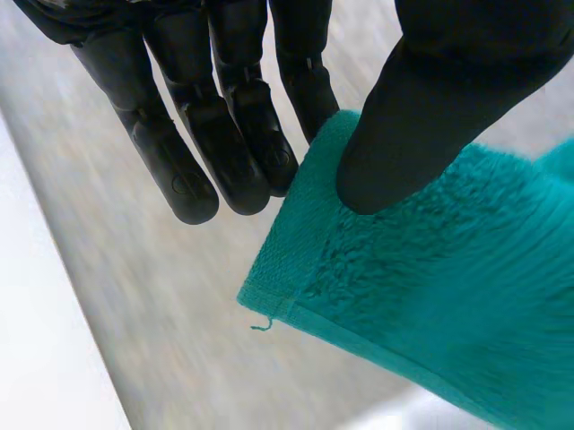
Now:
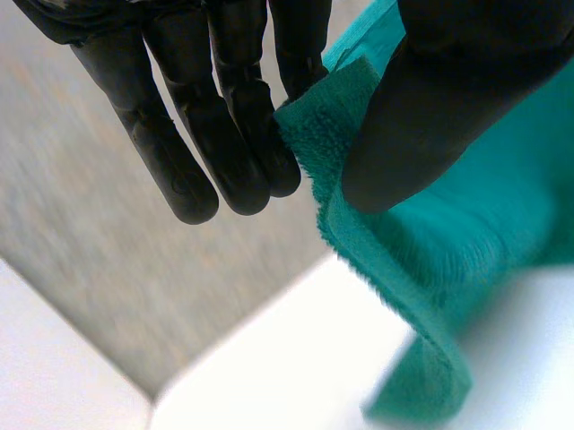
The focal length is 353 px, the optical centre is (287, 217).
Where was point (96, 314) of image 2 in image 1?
[147, 392]
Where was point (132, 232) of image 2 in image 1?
[209, 303]
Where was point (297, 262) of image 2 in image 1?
[391, 380]
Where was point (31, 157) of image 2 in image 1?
[138, 210]
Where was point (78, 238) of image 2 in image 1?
[155, 299]
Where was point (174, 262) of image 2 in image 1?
[245, 347]
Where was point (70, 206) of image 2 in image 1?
[157, 264]
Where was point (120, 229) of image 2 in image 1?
[198, 298]
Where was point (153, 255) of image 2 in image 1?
[225, 335]
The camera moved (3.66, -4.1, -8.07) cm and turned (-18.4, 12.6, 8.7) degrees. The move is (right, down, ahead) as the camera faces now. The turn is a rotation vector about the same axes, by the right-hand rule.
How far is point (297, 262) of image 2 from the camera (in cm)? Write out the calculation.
Match in image 1: (391, 380)
Lens distortion: small
With the camera's turn undone = (391, 380) rotated by (18.4, -12.6, -8.7) degrees = (318, 243)
Shift in x = 318 - 297 = 21 px
Pixels from centre = 318 - 287 = 31 px
Depth = (focal length · move right - pixels from centre · move ahead) / shift = (353 · 3.66 - 31 · (-8.07)) / 21 = (1291.98 - (-250.17)) / 21 = 1542.15 / 21 = 73.4 cm
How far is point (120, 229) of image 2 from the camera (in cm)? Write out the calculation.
Match in image 1: (198, 298)
Lens distortion: small
With the camera's turn undone = (198, 298) rotated by (18.4, -12.6, -8.7) degrees = (118, 204)
Shift in y = 204 - 229 = -25 px
Pixels from centre = 204 - 217 = -13 px
Depth = (focal length · move down - pixels from centre · move ahead) / shift = (353 · (-4.1) - (-13) · (-8.07)) / (-25) = (-1447.3 - 104.91) / (-25) = -1552.21 / (-25) = 62.1 cm
